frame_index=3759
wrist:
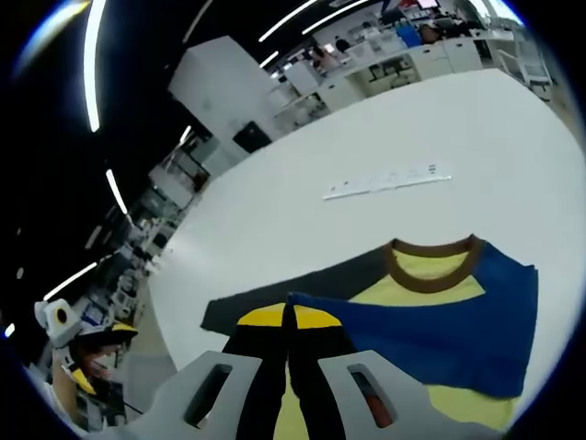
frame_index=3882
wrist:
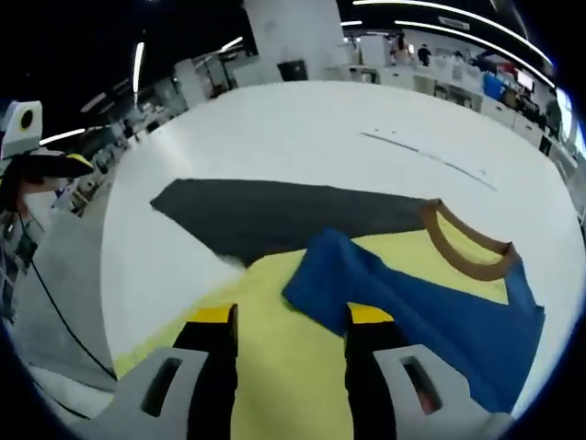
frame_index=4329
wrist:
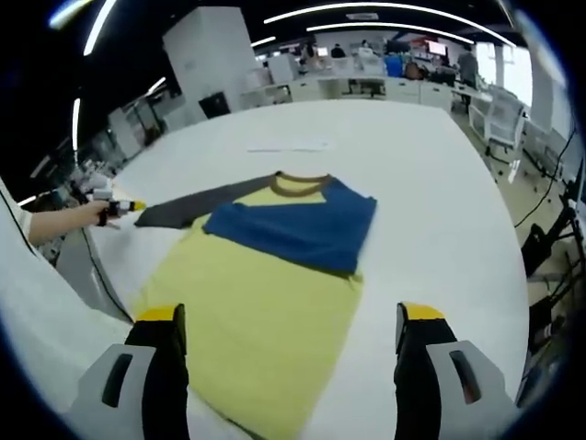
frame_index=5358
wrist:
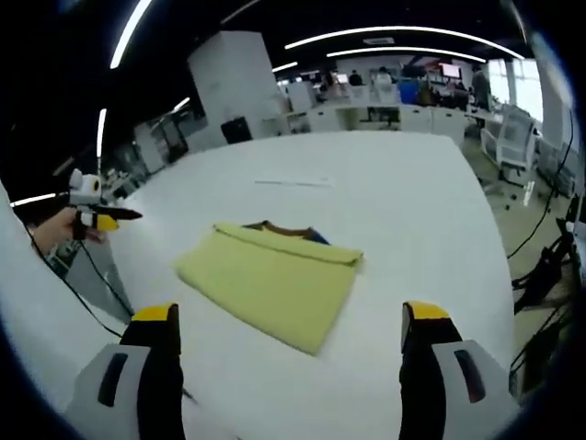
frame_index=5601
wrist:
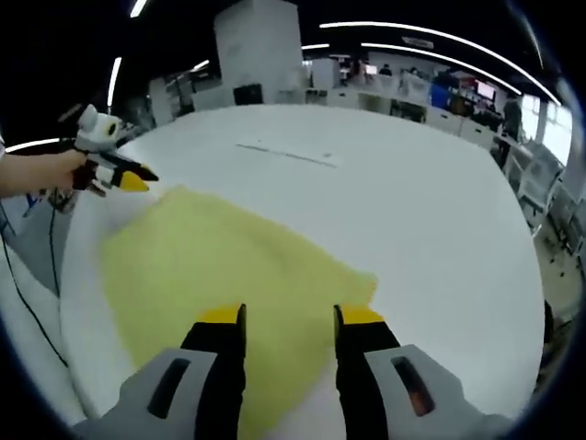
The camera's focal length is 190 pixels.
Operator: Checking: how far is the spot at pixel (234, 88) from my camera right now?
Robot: 83.4 inches
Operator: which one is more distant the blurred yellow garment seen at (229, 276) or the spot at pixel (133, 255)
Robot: the spot at pixel (133, 255)
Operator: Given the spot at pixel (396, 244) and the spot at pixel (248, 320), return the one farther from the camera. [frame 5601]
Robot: the spot at pixel (396, 244)
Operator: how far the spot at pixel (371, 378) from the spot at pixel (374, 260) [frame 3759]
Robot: 9.3 inches
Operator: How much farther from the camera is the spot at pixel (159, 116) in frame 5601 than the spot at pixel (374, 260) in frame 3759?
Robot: 165.9 inches
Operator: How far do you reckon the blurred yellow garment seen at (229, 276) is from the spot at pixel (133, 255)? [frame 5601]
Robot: 6.7 inches
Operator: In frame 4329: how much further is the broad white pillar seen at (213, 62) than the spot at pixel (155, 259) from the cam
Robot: 67.4 inches
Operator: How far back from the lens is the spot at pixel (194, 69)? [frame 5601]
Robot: 160.6 inches
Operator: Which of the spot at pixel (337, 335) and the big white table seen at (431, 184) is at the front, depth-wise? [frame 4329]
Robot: the spot at pixel (337, 335)
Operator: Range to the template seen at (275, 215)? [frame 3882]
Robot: 9.1 inches
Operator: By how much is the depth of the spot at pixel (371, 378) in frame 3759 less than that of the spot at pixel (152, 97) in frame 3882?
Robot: 137.9 inches
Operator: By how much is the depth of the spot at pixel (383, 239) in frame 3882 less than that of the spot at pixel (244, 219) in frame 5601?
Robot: 2.5 inches
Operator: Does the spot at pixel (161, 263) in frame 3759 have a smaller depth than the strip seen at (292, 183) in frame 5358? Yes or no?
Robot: no
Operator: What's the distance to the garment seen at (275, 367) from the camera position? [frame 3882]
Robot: 4.7 inches
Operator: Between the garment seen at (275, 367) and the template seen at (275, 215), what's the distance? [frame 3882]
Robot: 6.5 inches
